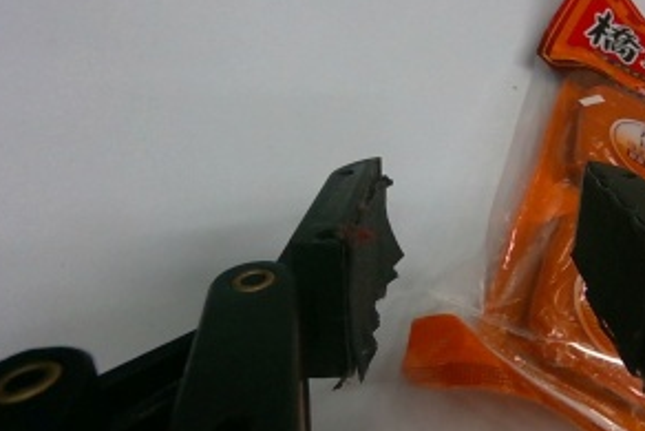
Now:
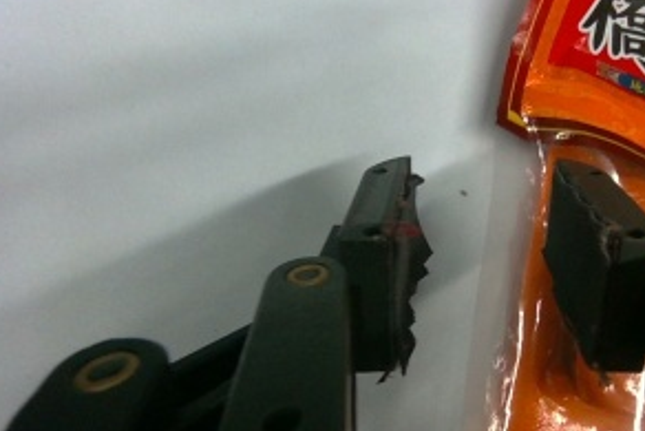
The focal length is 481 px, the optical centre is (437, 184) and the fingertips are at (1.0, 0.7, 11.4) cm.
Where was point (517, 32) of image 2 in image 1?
[548, 25]
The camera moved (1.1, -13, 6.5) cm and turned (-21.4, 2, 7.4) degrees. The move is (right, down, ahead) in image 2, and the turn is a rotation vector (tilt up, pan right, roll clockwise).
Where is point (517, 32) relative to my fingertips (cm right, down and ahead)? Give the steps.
In image 1: (548, 25)
Lens distortion: small
With the camera's turn undone = (548, 25) rotated by (21.4, -2, -7.4) degrees = (515, -229)
Parallax in y = -229 - 32 = -261 px
Pixels from centre = -229 - 184 = -413 px
Depth = (focal length * move down - pixels from centre * move ahead) / parallax = (481 * (-13) - (-413) * 6.5) / (-261) = (-6253 - (-2684.5)) / (-261) = -3568.5 / (-261) = 13.7 cm
Right of the camera = (x - centre x) * depth / focal length = (517 - 437) * 13.7 / 481 = 2.3 cm
Down from the camera = (y - centre y) * depth / focal length = (32 - 184) * 13.7 / 481 = -4.3 cm
From the fingertips = (right, down, depth) - fingertips = (2.3, -4.3, 13.7) - (1.0, 0.7, 11.4) = (1.3, -5.0, 2.3) cm
If I closed now, would that point be between the fingertips? no
